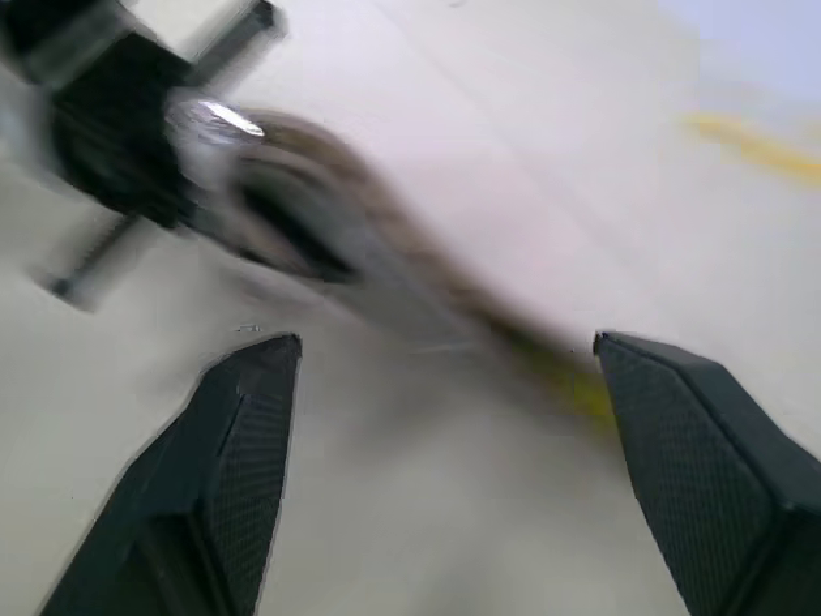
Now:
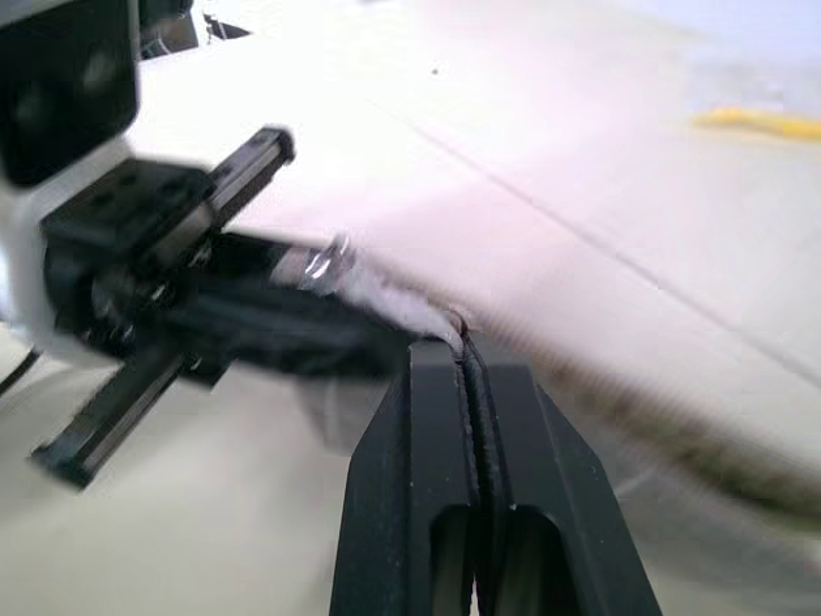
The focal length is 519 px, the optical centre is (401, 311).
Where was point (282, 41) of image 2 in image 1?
out of view
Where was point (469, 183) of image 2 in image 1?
[451, 120]
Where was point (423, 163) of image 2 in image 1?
[413, 89]
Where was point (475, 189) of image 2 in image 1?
[455, 128]
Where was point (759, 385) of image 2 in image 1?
hidden
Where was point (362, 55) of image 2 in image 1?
out of view
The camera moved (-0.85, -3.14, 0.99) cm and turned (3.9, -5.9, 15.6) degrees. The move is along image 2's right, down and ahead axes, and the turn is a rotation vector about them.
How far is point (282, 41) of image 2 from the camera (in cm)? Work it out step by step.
Same point in image 1: out of view, so can't triangulate
Depth ≈ 56.9 cm
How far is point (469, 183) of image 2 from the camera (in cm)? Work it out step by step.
Same point in image 1: (451, 120)
Lens distortion: small
Without the rotation = (451, 120) rotated by (-3.9, 5.9, -15.6) degrees = (455, 144)
Disparity in y = 144 - 183 = -39 px
Pixels from centre = 144 - 311 = -167 px
Depth = (focal length × move down - pixels from centre × move ahead) / disparity = (519 × (-3.14) - (-167) × 0.99) / (-39) = (-1629.66 - (-165.33)) / (-39) = -1464.33 / (-39) = 37.5 cm
